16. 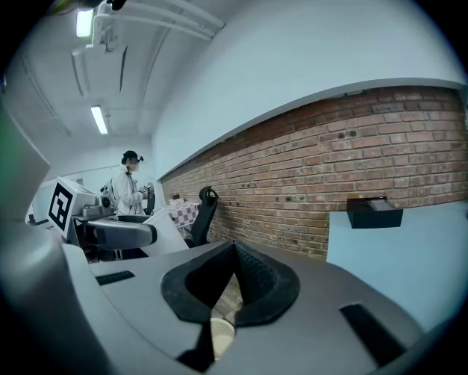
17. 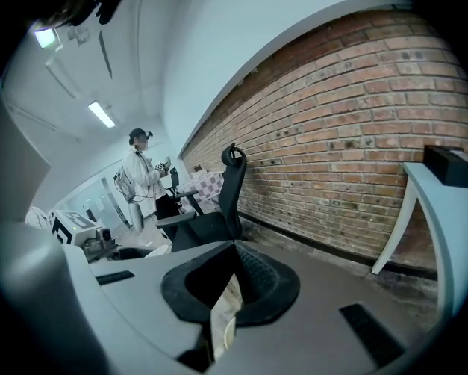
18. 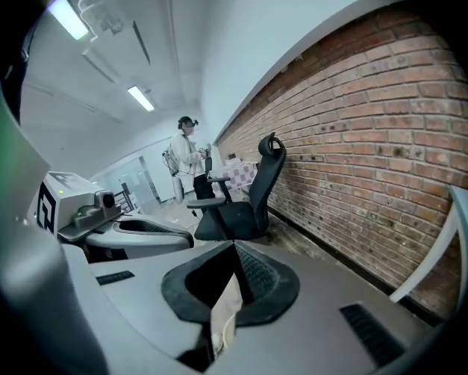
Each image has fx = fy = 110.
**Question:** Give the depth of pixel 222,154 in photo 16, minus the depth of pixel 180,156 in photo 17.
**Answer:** -223.6 cm

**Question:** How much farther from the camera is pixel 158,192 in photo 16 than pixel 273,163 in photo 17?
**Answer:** 272.0 cm

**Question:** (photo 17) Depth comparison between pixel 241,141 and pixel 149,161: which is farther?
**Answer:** pixel 149,161

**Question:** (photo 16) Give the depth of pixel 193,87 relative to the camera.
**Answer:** about 107.9 cm

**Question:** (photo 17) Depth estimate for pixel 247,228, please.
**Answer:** about 141.4 cm

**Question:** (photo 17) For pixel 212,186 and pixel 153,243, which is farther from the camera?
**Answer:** pixel 153,243

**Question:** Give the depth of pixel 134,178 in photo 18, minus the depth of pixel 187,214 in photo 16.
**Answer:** 175.3 cm

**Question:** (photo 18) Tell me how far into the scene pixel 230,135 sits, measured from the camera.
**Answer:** about 210.9 cm

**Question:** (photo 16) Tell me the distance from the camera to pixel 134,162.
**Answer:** about 124.5 cm

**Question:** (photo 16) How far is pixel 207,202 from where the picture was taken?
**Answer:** about 96.9 cm

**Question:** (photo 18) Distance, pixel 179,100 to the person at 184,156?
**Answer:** about 328.5 cm

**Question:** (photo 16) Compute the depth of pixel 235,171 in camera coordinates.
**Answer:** about 108.2 cm

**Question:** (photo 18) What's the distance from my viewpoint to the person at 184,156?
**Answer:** about 125.0 cm

